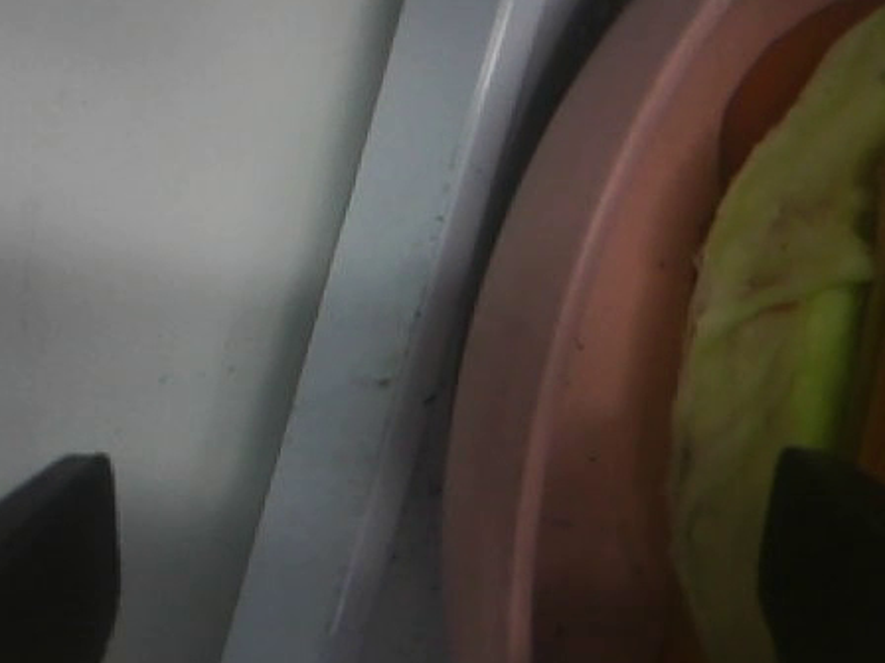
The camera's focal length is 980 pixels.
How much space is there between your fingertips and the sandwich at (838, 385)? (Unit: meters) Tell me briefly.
The straight-line distance between the gripper tips and the sandwich at (838, 385) is 0.078 meters.
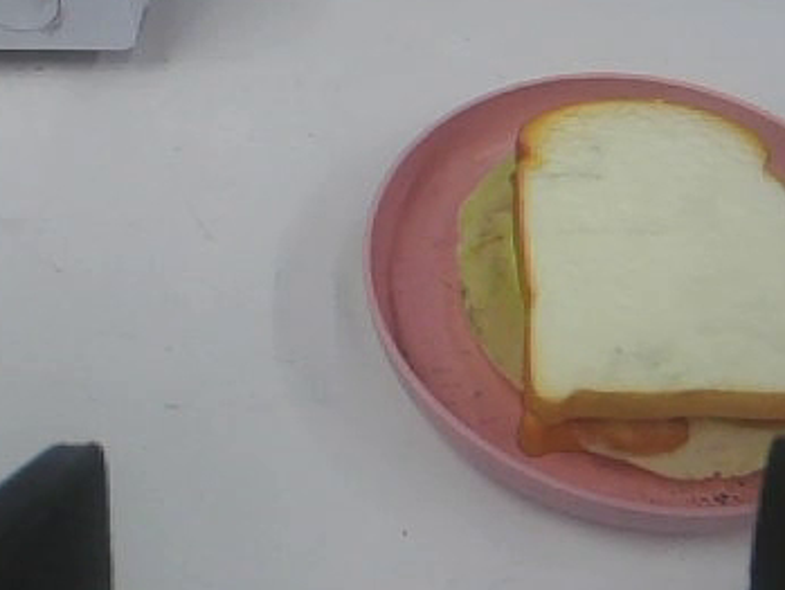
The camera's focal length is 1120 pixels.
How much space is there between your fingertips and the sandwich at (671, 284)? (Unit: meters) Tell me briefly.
The straight-line distance between the gripper tips and the sandwich at (671, 284) is 0.286 meters.
